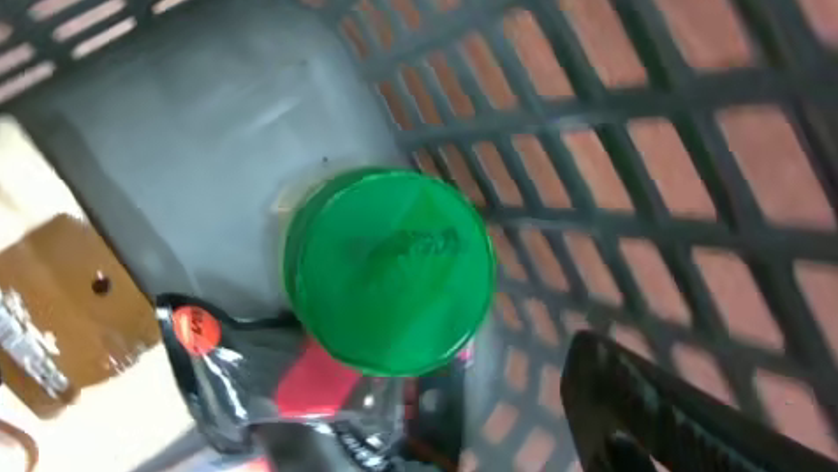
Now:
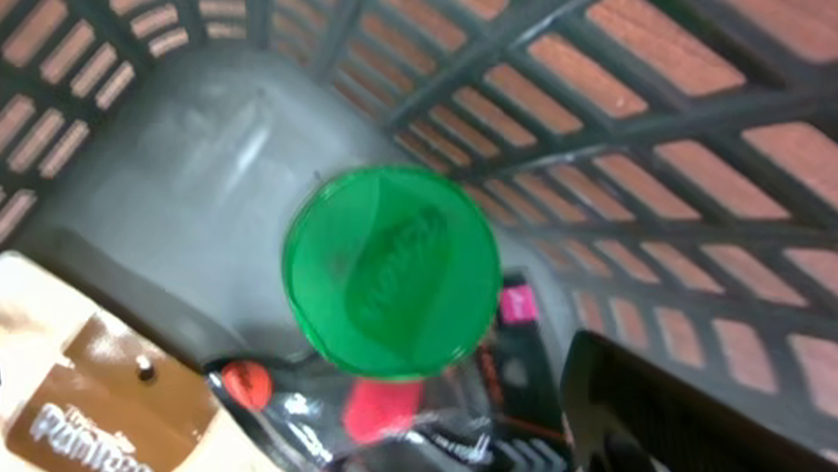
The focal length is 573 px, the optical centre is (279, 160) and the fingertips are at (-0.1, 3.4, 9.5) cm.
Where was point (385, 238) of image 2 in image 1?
[402, 241]
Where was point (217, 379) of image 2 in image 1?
[165, 315]
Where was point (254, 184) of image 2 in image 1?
[265, 144]
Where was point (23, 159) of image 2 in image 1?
[66, 31]
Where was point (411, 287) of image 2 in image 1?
[409, 292]
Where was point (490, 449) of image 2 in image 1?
[386, 460]
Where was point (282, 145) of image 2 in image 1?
[304, 119]
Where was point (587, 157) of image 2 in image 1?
[559, 230]
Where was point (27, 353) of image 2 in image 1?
out of view
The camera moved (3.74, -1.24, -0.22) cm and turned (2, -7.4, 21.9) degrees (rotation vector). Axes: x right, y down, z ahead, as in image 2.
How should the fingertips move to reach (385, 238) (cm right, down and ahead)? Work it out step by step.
In image 1: (402, 241)
Lens distortion: small
Without the rotation = (402, 241) rotated by (-2, 7.4, -21.9) degrees = (508, 196)
Parallax in x = 508 - 385 = 123 px
Pixels from centre = 508 - 279 = 229 px
Depth = (focal length * move right - pixels from centre * move ahead) / parallax = (573 * 3.74 - 229 * (-0.22)) / 123 = (2143.02 - (-50.38)) / 123 = 2193.4 / 123 = 17.8 cm
Right of the camera = (x - centre x) * depth / focal length = (385 - 279) * 17.8 / 573 = 3.3 cm
Down from the camera = (y - centre y) * depth / focal length = (238 - 160) * 17.8 / 573 = 2.4 cm
Offset = (right, down, depth) - fingertips = (3.3, 2.4, 17.8) - (-0.1, 3.4, 9.5) = (3.4, -1.0, 8.3) cm
Is that point where the fingertips would close? no
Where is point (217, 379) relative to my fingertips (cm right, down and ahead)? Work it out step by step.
In image 1: (165, 315)
Lens distortion: small
Without the rotation = (165, 315) rotated by (-2, 7.4, -21.9) degrees = (307, 352)
Parallax in x = 307 - 217 = 90 px
Pixels from centre = 307 - 279 = 28 px
Depth = (focal length * move right - pixels from centre * move ahead) / parallax = (573 * 3.74 - 28 * (-0.22)) / 90 = (2143.02 - (-6.16)) / 90 = 2149.18 / 90 = 23.9 cm
Right of the camera = (x - centre x) * depth / focal length = (217 - 279) * 23.9 / 573 = -2.6 cm
Down from the camera = (y - centre y) * depth / focal length = (379 - 160) * 23.9 / 573 = 9.1 cm
Offset = (right, down, depth) - fingertips = (-2.6, 9.1, 23.9) - (-0.1, 3.4, 9.5) = (-2.5, 5.7, 14.4) cm
Is that point where the fingertips would close? no
